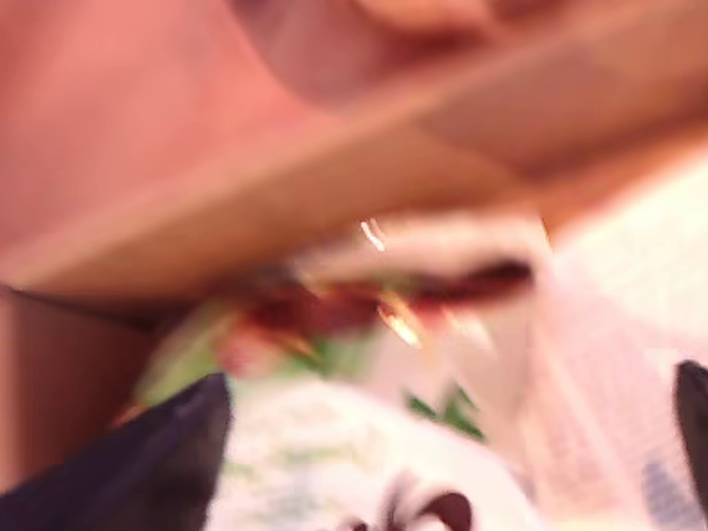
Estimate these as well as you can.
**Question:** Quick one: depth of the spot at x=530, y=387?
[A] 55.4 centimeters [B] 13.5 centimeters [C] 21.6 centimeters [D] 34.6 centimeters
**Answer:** C

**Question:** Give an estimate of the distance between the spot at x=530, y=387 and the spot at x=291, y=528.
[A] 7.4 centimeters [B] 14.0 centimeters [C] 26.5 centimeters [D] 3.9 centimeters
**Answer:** A

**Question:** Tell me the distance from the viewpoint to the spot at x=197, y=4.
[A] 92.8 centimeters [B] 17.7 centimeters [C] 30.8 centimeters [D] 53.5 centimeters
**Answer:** C

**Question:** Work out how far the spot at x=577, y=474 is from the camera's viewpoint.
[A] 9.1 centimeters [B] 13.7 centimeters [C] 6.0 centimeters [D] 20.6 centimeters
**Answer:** D

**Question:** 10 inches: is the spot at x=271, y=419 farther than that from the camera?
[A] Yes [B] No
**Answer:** B

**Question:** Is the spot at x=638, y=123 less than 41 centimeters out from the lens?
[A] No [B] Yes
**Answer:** B

